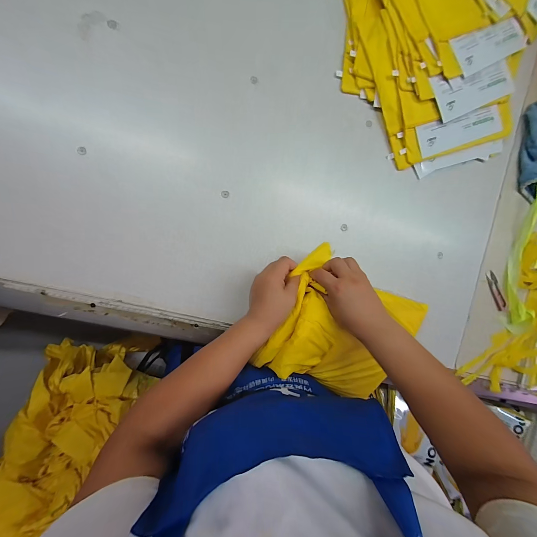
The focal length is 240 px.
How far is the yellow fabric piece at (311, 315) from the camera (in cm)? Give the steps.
Edge pixels: (329, 243), (252, 365)
Physical size ~ 24.7 cm
Size in pixels = sqrt((329 - 252)**2 + (365 - 243)**2) = 144 px
Depth = focal length * physical size / size in pixels = 240 * 24.7 / 144 = 41.2 cm
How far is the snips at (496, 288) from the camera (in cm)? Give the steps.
Edge pixels: (488, 271), (503, 311)
Physical size ~ 10.1 cm
Size in pixels = sqrt((503 - 488)**2 + (311 - 271)**2) = 43 px
Depth = focal length * physical size / size in pixels = 240 * 10.1 / 43 = 56.4 cm
